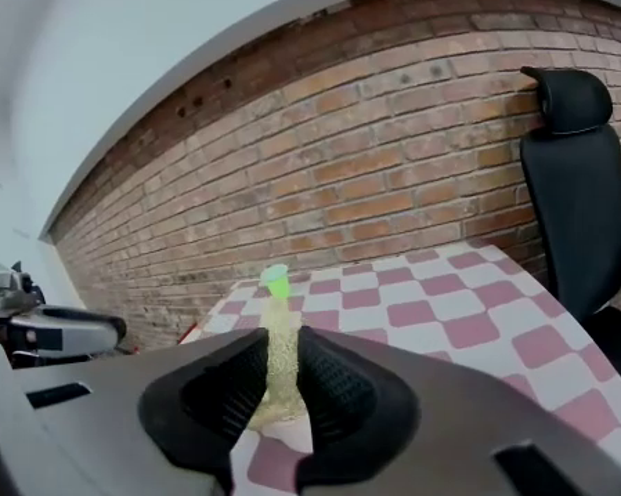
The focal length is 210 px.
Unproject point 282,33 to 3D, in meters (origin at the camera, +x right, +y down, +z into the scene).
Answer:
(-0.056, -0.577, 0.394)

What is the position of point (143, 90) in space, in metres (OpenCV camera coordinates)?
(-0.464, -0.442, 0.377)

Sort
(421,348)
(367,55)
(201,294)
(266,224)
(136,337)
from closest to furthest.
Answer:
(421,348) < (367,55) < (266,224) < (201,294) < (136,337)

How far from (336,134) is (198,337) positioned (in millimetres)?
645

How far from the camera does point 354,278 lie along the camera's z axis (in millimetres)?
565

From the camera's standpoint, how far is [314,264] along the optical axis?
66.1cm

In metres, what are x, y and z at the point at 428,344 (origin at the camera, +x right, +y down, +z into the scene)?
(0.196, 0.161, 0.319)

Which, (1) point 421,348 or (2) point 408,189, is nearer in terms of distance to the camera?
(1) point 421,348

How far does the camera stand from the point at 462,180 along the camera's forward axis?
0.48 metres

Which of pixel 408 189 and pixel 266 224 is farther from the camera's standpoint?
pixel 266 224

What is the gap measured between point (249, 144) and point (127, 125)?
0.48m

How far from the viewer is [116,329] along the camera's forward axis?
0.469ft

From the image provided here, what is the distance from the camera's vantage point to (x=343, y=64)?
1.365 ft

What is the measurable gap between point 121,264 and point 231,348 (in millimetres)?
1352

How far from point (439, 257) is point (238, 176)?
2.023 ft

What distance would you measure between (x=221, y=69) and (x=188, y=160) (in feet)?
1.05

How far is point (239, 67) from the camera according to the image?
44.9cm

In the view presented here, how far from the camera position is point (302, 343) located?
106 mm

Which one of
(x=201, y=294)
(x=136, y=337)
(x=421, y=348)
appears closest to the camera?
(x=421, y=348)

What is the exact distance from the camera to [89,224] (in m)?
0.89

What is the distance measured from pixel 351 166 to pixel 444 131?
259mm

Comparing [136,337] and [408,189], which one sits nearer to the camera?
[408,189]

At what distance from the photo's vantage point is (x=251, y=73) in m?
0.46
